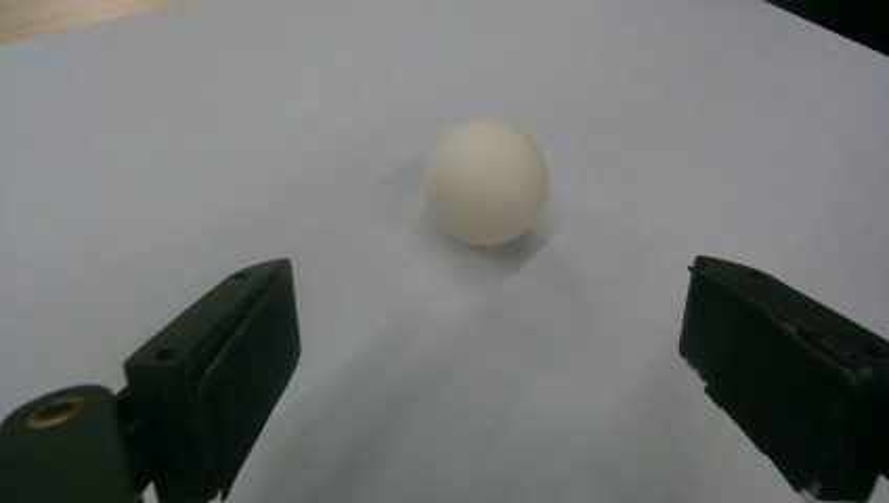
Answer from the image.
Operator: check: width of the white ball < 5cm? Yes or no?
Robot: Yes.
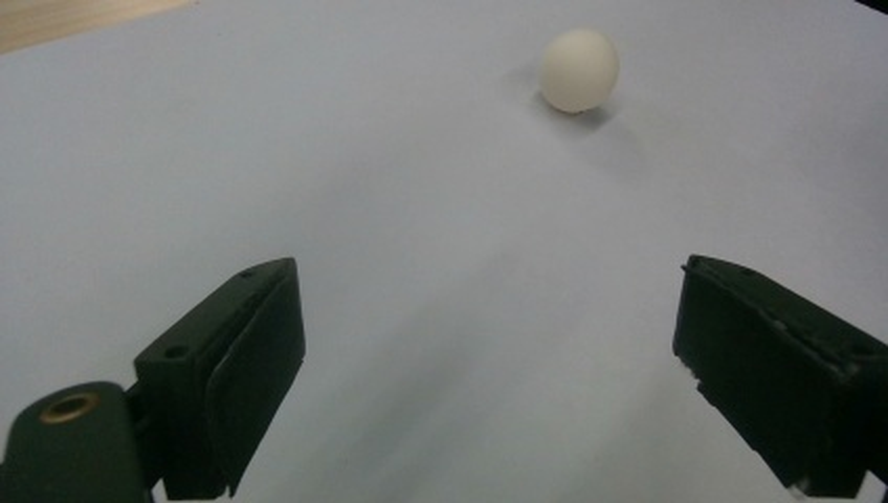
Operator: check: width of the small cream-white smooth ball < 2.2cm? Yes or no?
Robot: No.
